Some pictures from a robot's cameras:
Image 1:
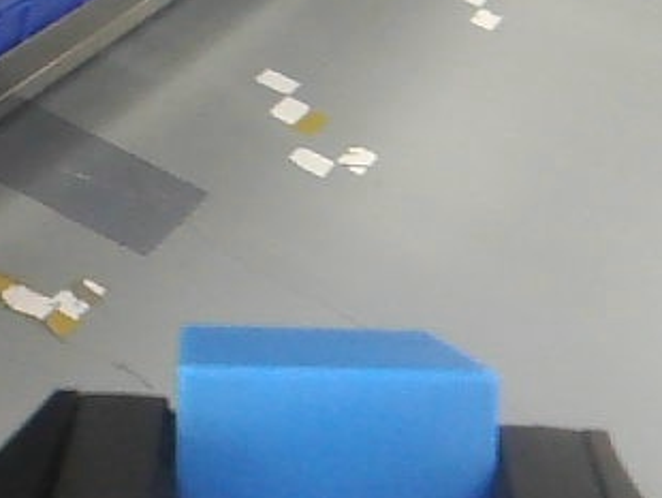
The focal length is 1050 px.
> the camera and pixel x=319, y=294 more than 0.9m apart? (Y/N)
Y
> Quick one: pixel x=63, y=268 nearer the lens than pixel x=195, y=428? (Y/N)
N
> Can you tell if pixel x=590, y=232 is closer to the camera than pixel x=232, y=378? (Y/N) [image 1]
N
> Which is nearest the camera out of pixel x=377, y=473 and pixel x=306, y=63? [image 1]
pixel x=377, y=473
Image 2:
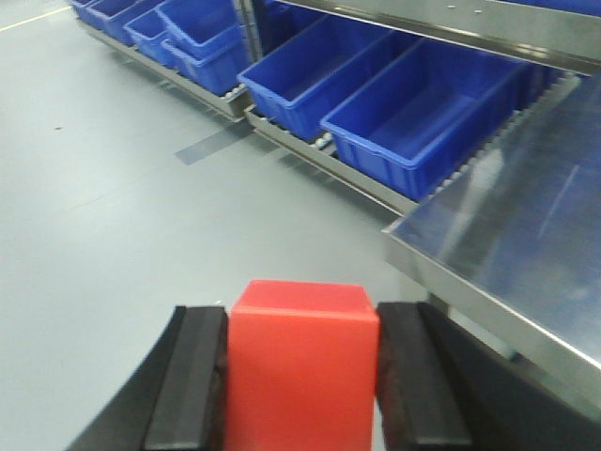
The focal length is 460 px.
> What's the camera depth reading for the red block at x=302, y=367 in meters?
~0.11m
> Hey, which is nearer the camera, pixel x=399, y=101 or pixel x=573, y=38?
pixel x=573, y=38
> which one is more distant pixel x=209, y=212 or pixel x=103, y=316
pixel x=209, y=212
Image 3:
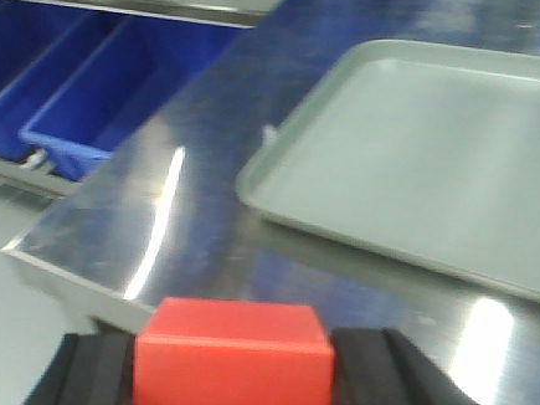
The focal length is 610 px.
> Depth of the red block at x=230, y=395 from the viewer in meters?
~0.10m
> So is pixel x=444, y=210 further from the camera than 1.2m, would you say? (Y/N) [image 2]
N
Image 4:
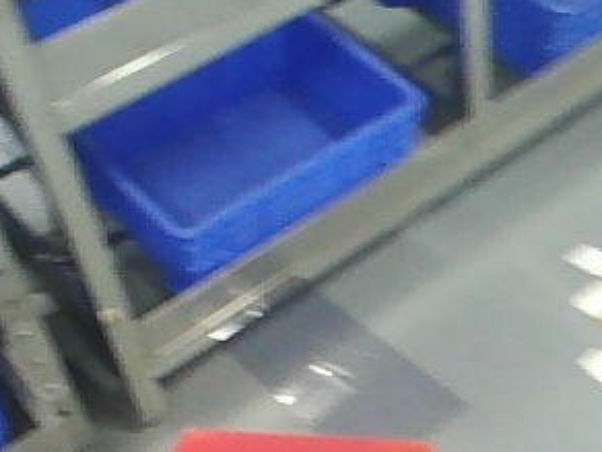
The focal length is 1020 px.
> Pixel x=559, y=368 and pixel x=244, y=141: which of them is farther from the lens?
pixel x=244, y=141
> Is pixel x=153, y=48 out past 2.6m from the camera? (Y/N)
N
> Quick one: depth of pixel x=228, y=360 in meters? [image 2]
~0.11m
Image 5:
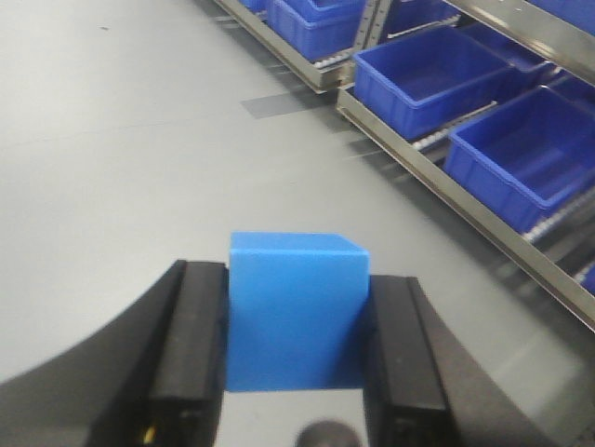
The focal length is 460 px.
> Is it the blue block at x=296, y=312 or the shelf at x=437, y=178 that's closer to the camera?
the blue block
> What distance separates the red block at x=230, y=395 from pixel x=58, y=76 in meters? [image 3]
~1.46m
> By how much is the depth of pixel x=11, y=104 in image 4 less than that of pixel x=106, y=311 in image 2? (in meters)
0.25m
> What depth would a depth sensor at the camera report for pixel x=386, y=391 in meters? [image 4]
~1.35m
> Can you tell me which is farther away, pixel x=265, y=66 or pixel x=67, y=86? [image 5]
pixel x=265, y=66
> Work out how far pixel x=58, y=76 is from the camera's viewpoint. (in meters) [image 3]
~1.44m
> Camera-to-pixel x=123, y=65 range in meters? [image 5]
~1.88m
